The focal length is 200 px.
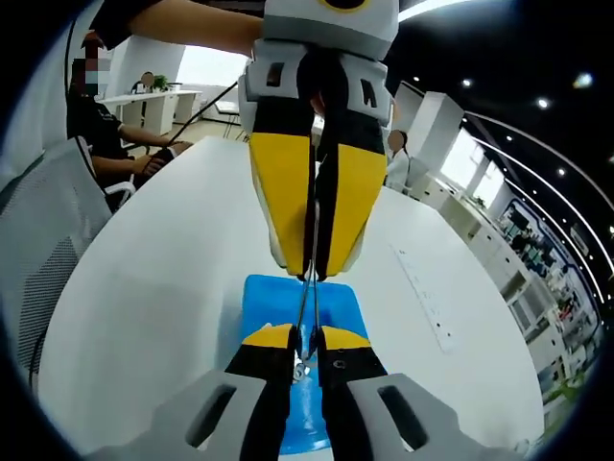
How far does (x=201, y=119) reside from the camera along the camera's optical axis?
3.56 metres

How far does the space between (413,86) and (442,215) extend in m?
3.23

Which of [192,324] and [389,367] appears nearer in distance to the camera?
[192,324]

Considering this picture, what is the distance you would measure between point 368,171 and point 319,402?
20.9cm

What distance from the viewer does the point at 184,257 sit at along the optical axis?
0.23m

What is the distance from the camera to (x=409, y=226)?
23.84 inches

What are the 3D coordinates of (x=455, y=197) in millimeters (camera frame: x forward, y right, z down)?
(2380, 2156, -555)

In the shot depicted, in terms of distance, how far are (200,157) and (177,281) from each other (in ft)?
1.33

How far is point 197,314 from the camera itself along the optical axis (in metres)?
0.18

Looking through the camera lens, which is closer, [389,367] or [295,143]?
[295,143]

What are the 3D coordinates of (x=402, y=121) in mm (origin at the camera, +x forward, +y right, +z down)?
(3741, 2139, -2585)

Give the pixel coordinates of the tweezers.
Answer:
(309, 289)

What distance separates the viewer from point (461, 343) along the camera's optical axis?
0.27 m

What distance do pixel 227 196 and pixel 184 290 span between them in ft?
0.75

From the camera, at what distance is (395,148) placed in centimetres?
197.0

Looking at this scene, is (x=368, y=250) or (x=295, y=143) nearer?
(x=295, y=143)

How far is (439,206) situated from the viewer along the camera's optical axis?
2.59 metres

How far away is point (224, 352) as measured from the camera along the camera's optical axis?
166mm
